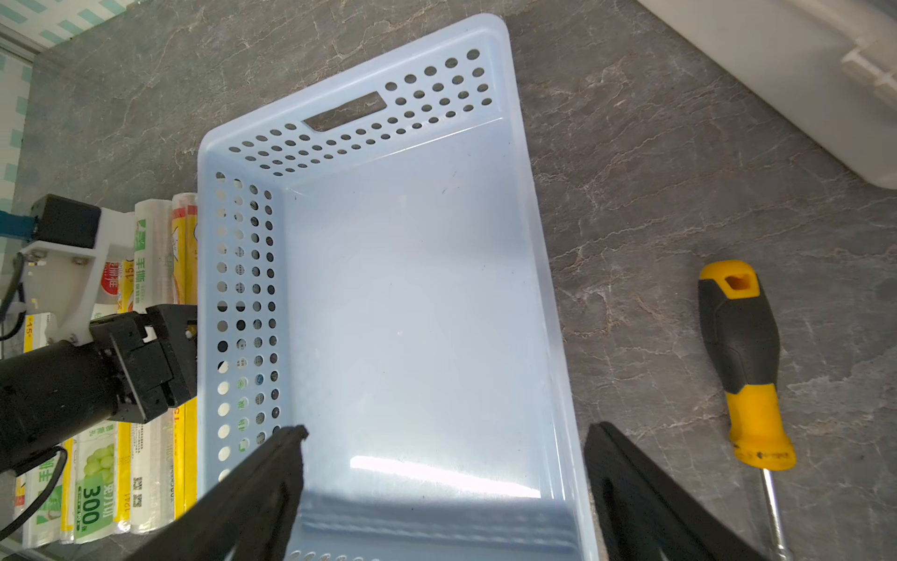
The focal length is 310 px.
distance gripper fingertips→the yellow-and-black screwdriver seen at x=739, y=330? The gap is 18.6 centimetres.
